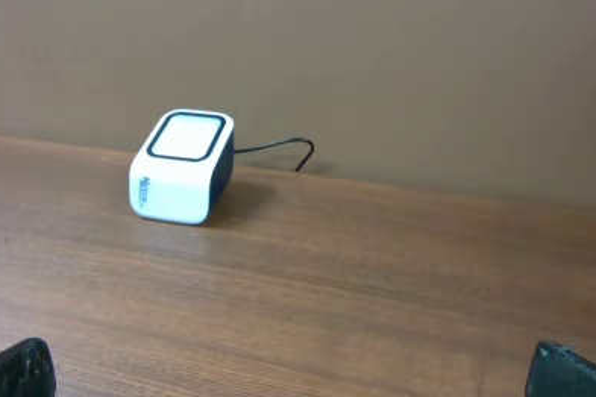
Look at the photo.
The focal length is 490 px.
**Question:** Measured only along the gripper's pointing direction, how far away from the fingertips is the white barcode scanner? Reply in plain English.
**Answer:** Projected onto the approach axis, the distance from the fingertips to the white barcode scanner comes to 40.3 cm.

**Question:** How far laterally do the gripper fingers have to travel to be aligned with the white barcode scanner? Reply in plain English.
**Answer:** The TCP must translate sideways to align with the white barcode scanner, by 11.6 cm to the left.

